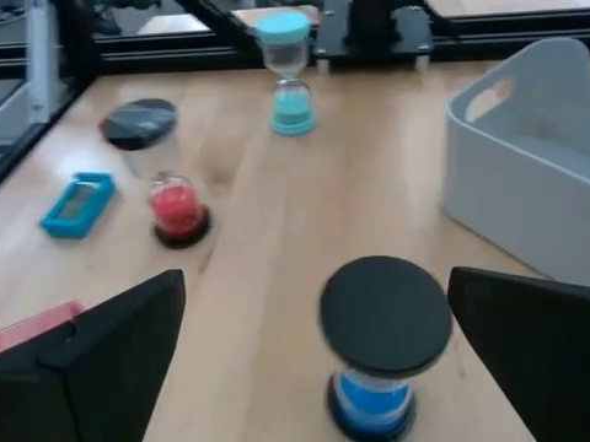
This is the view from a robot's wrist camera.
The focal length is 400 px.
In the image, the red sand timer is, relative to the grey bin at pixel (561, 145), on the left.
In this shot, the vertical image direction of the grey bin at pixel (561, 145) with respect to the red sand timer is up.
